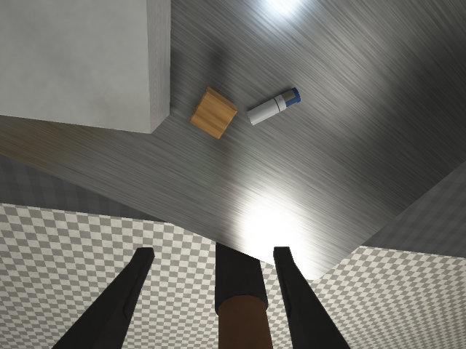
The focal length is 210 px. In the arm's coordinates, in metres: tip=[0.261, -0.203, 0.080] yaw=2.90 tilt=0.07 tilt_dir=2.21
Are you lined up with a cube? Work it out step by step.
Cube: pixel (213, 113)
Where the gripper would land: (216, 157)
Offset right in the image ≈ 0.000 m
Offset up in the image ≈ 0.055 m
Image right, in the arm's axes = (cos(yaw), sin(yaw)) = (cos(2.90), sin(2.90)) = (-0.971, 0.239)
Image up, in the arm's axes = (-sin(yaw), cos(yaw)) = (-0.239, -0.971)
Move = offset right × image right + offset up × image up = 0.000 × (-0.971, 0.239) + 0.055 × (-0.239, -0.971) = (-0.013, -0.053) m
New position = tip + move = (0.261, -0.203) + (-0.013, -0.053) = (0.248, -0.256) m
Distance to move = √((-0.013)² + (-0.053)²) = 0.055 m
Lined up (within 0.02 m)? 0.055 ≥ 0.02, so no
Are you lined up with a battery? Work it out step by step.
Battery: pixel (274, 106)
Where the gripper would land: (216, 157)
Offset right in the image ≈ 0.056 m
Offset up in the image ≈ 0.057 m
Image right, in the arm's axes = (cos(yaw), sin(yaw)) = (cos(2.90), sin(2.90)) = (-0.971, 0.239)
Image up, in the arm's axes = (-sin(yaw), cos(yaw)) = (-0.239, -0.971)
Move = offset right × image right + offset up × image up = 0.056 × (-0.971, 0.239) + 0.057 × (-0.239, -0.971) = (-0.068, -0.042) m
New position = tip + move = (0.261, -0.203) + (-0.068, -0.042) = (0.193, -0.245) m
Distance to move = √((-0.068)² + (-0.042)²) = 0.080 m
Lined up (within 0.02 m)? 0.080 ≥ 0.02, so no
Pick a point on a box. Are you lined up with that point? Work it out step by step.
Box: pixel (87, 62)
Where the gripper would land: (216, 157)
Offset right in the image ≈ -0.072 m
Offset up in the image ≈ 0.093 m
Image right, in the arm's axes = (cos(yaw), sin(yaw)) = (cos(2.90), sin(2.90)) = (-0.971, 0.239)
Image up, in the arm's axes = (-sin(yaw), cos(yaw)) = (-0.239, -0.971)
Move = offset right × image right + offset up × image up = -0.072 × (-0.971, 0.239) + 0.093 × (-0.239, -0.971) = (0.048, -0.108) m
New position = tip + move = (0.261, -0.203) + (0.048, -0.108) = (0.309, -0.311) m
Distance to move = √(0.048² + (-0.108)²) = 0.118 m
Lined up (within 0.02 m)? 0.118 ≥ 0.02, so no
